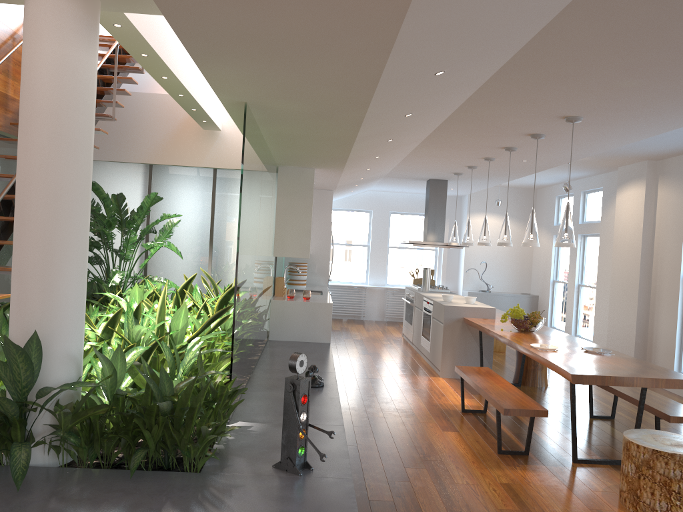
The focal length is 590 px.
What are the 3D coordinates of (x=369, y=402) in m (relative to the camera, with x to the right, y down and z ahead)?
(0.26, 1.37, 5.53)

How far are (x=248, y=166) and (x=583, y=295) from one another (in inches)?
279

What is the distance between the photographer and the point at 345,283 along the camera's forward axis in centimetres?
1167

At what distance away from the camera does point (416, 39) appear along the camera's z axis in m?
2.38

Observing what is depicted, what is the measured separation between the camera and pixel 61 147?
271 centimetres

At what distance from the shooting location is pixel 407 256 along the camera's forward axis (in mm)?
11733

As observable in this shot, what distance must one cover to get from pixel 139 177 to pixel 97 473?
491cm

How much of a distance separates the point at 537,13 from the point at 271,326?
462 cm

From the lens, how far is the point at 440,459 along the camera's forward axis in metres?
4.13

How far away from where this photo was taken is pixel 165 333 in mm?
3795

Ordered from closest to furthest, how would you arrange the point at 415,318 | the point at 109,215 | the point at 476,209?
the point at 109,215 → the point at 415,318 → the point at 476,209

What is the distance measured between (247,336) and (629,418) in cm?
368

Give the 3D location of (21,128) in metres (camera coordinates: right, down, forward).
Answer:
(-1.47, -0.59, 2.72)

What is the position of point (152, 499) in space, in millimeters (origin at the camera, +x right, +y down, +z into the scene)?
(-776, 998, 2428)

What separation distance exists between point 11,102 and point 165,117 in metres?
1.87

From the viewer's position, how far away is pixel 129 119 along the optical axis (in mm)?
6891

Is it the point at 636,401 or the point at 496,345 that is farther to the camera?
the point at 496,345

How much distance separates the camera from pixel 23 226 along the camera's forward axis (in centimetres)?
271

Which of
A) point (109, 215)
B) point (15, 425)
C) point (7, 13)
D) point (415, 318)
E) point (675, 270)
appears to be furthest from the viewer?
point (415, 318)

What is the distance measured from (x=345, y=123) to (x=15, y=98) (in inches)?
131

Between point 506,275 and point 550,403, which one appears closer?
point 550,403

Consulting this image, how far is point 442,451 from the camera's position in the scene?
14.1 ft
